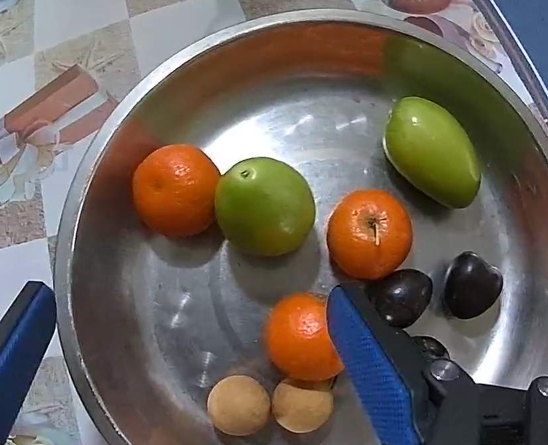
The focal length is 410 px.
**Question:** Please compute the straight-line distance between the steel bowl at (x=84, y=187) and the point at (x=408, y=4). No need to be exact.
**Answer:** 209 millimetres

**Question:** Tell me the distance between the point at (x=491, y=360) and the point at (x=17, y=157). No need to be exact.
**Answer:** 265 millimetres

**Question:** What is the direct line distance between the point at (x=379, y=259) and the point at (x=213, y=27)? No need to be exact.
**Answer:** 152 millimetres

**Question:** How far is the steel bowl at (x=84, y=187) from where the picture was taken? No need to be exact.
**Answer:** 156 millimetres

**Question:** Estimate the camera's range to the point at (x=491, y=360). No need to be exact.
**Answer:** 166 millimetres

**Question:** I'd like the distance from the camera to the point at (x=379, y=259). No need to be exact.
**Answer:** 155 millimetres

